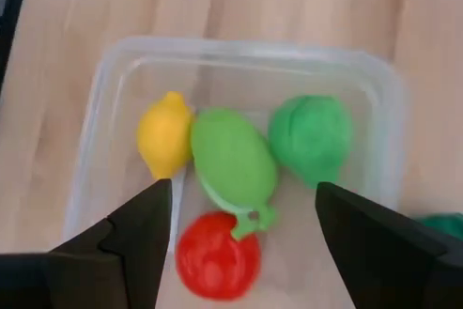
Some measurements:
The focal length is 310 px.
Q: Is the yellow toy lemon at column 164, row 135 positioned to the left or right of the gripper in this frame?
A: It's left for the yellow toy lemon at column 164, row 135.
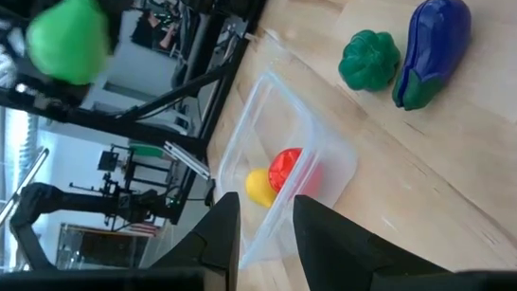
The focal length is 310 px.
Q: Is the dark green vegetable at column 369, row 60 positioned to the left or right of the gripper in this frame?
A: It's right for the dark green vegetable at column 369, row 60.
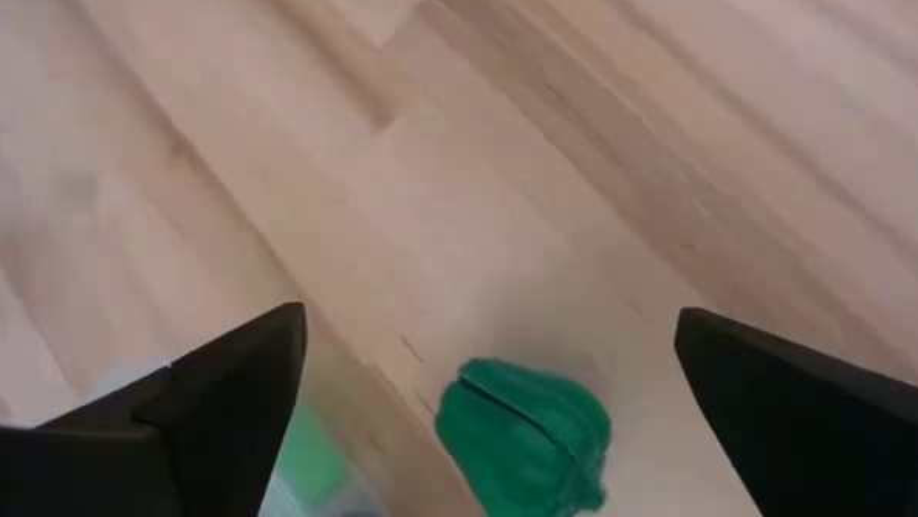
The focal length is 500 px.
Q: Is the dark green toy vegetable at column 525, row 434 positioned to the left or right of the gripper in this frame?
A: It's right for the dark green toy vegetable at column 525, row 434.
